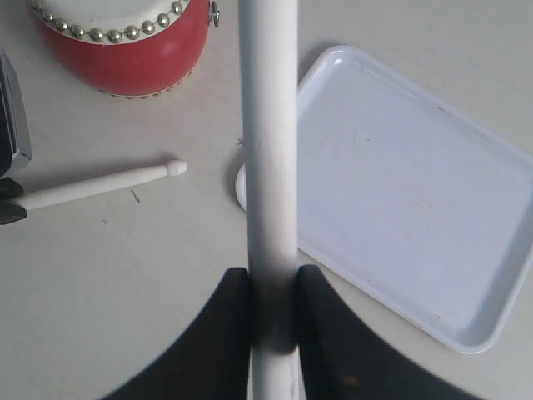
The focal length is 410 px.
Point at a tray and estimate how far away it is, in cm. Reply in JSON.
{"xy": [415, 204], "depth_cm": 38.3}
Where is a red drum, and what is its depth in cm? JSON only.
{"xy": [130, 47], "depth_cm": 29.3}
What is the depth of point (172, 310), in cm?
34.3
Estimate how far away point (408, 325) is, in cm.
36.0
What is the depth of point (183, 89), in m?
0.388
